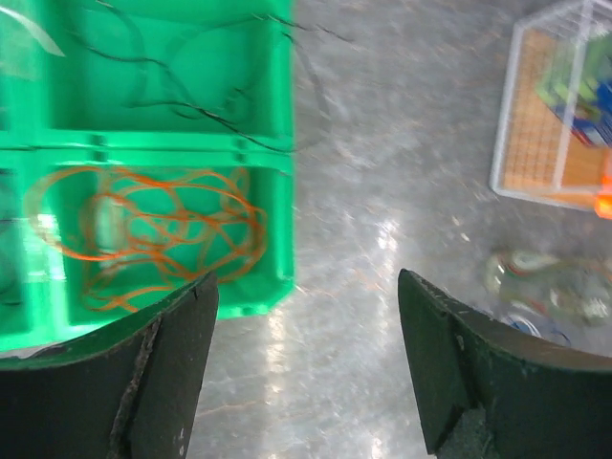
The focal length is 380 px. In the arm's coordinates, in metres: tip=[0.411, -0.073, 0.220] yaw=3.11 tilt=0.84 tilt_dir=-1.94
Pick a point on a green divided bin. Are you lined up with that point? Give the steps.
Green divided bin: pixel (226, 56)
Spot straight below the gripper: (228, 233)
Offset right in the image ≈ 0.000 m
Offset up in the image ≈ 0.154 m
Image right, in the arm's axes = (cos(yaw), sin(yaw)) = (cos(3.11), sin(3.11)) = (-1.000, 0.032)
Image up, in the arm's axes = (-sin(yaw), cos(yaw)) = (-0.032, -1.000)
Move = offset right × image right + offset up × image up = 0.000 × (-1.000, 0.032) + 0.154 × (-0.032, -1.000) = (-0.005, -0.154) m
Target = tip + move = (0.411, -0.073) + (-0.005, -0.154) = (0.406, -0.227) m
Distance to move = √((-0.005)² + (-0.154)²) = 0.154 m
Lined up (within 0.02 m)? 0.154 ≥ 0.02, so no
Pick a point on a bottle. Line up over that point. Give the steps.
Bottle: pixel (553, 287)
Spot straight below the gripper: (228, 233)
Offset right in the image ≈ 0.318 m
Offset up in the image ≈ -0.060 m
Image right, in the arm's axes = (cos(yaw), sin(yaw)) = (cos(3.11), sin(3.11)) = (-1.000, 0.032)
Image up, in the arm's axes = (-sin(yaw), cos(yaw)) = (-0.032, -1.000)
Move = offset right × image right + offset up × image up = 0.318 × (-1.000, 0.032) + (-0.060) × (-0.032, -1.000) = (-0.316, 0.070) m
Target = tip + move = (0.411, -0.073) + (-0.316, 0.070) = (0.095, -0.003) m
Distance to move = √((-0.316)² + 0.070²) = 0.324 m
Already lined up (within 0.02 m)? 0.324 ≥ 0.02, so no
